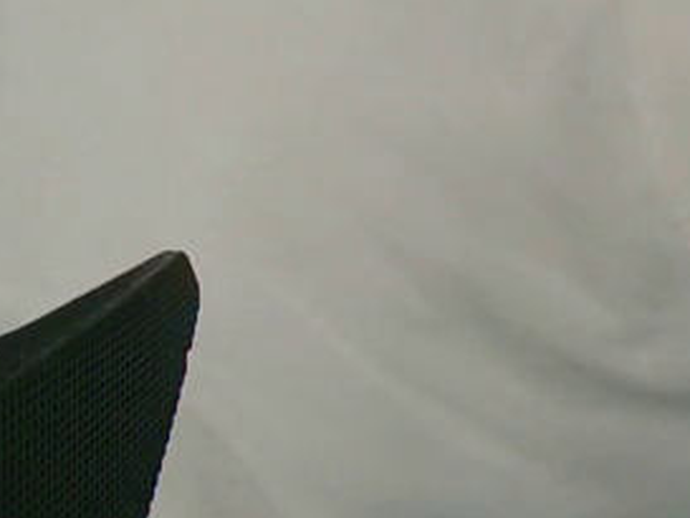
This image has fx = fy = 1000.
Say whether the spot at pixel (208, 200) is located less than 40 cm from the camera that shot this.
A: Yes B: No
Answer: A
what is distance of the spot at pixel (557, 408) to the camera
A: 52 cm B: 24 cm C: 11 cm
Answer: B
What's the range from the camera to the spot at pixel (291, 499)?
A: 56 cm B: 26 cm C: 12 cm D: 119 cm
Answer: B
From where this photo was taken, how far away is the spot at pixel (266, 61)?
A: 27 cm B: 49 cm
Answer: A
Please determine how far apart the spot at pixel (291, 499) and the spot at pixel (557, 408) are.
A: 15 cm B: 7 cm
Answer: B
what is distance of the spot at pixel (478, 24) to the camera
A: 13 cm B: 7 cm C: 25 cm
Answer: C
How far is the spot at pixel (208, 200) away from the spot at pixel (266, 61)?
A: 9 cm B: 6 cm C: 4 cm D: 13 cm
Answer: C
What's the range from the camera to the spot at pixel (16, 408)?
A: 2 cm B: 4 cm C: 10 cm D: 6 cm
Answer: C
